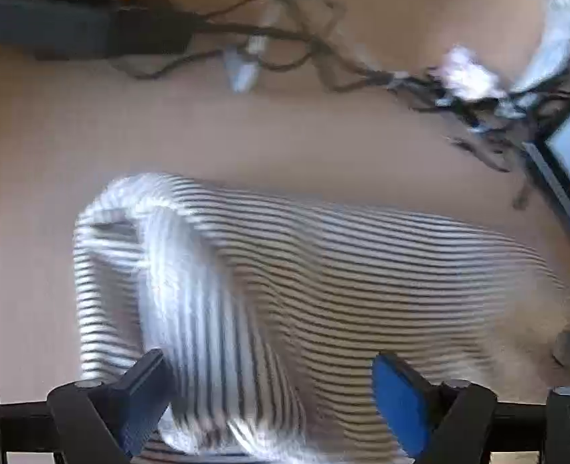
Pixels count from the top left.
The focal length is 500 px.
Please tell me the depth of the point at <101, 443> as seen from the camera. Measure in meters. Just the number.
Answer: 0.073
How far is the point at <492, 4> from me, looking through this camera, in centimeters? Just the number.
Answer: 41.9
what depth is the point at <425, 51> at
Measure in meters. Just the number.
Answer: 0.448
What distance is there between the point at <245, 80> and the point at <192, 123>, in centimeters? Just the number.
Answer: 4.5
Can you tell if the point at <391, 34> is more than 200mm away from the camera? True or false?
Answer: true
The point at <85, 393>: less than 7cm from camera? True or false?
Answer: false
